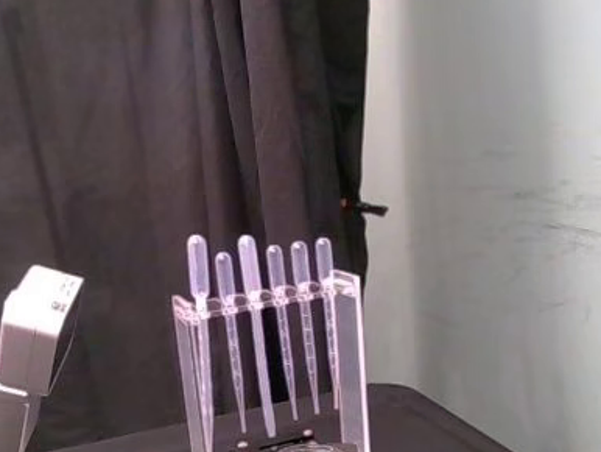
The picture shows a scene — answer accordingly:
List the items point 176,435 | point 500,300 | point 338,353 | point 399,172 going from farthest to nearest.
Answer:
1. point 399,172
2. point 500,300
3. point 176,435
4. point 338,353

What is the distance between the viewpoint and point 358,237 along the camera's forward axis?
1.208 m

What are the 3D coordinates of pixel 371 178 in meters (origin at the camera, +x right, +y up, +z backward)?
(0.162, 0.108, -1.442)

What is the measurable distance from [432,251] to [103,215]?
640mm

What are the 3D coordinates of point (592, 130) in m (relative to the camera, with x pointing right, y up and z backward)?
(0.380, 0.124, -0.828)

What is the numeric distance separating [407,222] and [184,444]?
79.0cm

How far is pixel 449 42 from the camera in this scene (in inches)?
43.40

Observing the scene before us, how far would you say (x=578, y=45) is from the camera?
0.834m

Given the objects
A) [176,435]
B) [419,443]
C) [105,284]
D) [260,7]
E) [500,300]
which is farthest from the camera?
[105,284]

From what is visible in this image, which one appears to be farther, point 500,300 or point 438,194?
point 438,194

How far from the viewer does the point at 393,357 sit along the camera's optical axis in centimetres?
145.5

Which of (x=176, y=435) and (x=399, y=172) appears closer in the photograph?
(x=176, y=435)

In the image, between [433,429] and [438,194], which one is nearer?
[433,429]

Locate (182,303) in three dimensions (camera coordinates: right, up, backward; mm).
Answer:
(-98, -64, -505)

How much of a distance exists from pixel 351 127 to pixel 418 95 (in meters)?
0.155

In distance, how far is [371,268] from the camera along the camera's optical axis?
1.503 metres

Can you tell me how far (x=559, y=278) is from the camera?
911 millimetres

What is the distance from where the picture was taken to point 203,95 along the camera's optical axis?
3.313 feet

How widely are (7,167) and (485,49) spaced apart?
847 mm

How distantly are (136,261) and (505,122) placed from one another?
68.9cm

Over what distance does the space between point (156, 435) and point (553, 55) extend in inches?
28.48

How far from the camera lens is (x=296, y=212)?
0.873 m

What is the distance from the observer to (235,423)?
0.693 meters
